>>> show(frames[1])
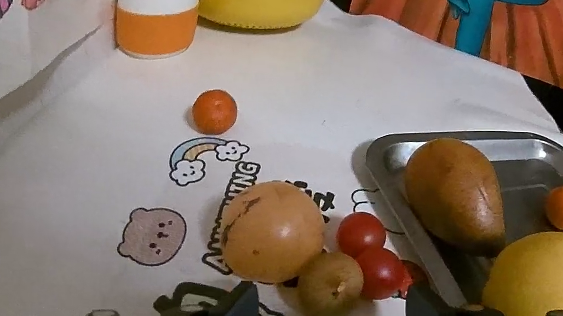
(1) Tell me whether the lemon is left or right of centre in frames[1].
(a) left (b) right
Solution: b
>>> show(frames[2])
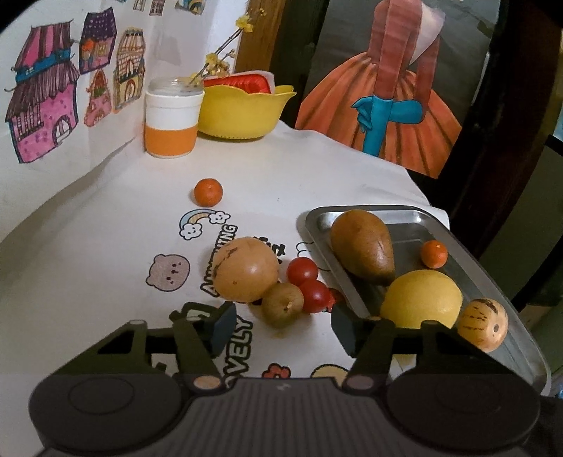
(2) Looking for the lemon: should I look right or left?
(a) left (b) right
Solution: b
